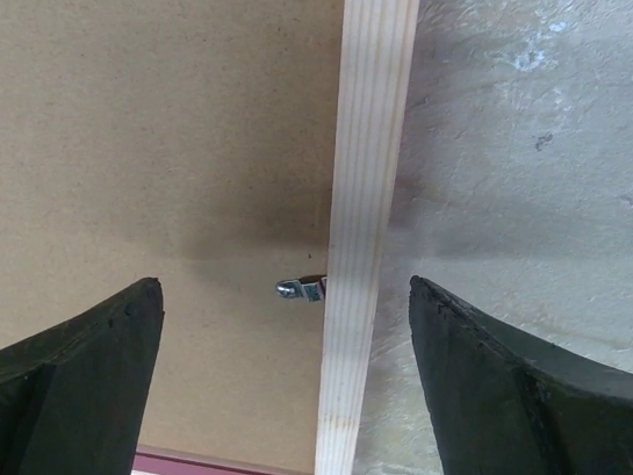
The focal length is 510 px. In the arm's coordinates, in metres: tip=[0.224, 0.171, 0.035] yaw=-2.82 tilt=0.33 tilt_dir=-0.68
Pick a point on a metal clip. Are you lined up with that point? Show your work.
Metal clip: at (308, 288)
Spot straight below the gripper: (295, 257)
Gap right in the image ≈ 0.004 m
Gap up in the image ≈ -0.012 m
Image right, in the arm's axes = (cos(yaw), sin(yaw)) = (cos(-2.82), sin(-2.82)) = (-0.949, -0.316)
Image up, in the arm's axes = (-sin(yaw), cos(yaw)) = (0.316, -0.949)
Move = gap right × image right + gap up × image up = 0.004 × (-0.949, -0.316) + (-0.012) × (0.316, -0.949) = (-0.008, 0.010) m
Target = tip + move = (0.224, 0.171) + (-0.008, 0.010) = (0.216, 0.181) m
Length of the move = √((-0.008)² + 0.010²) = 0.013 m
Lined up (within 0.02 m)? 0.013 < 0.02, so yes
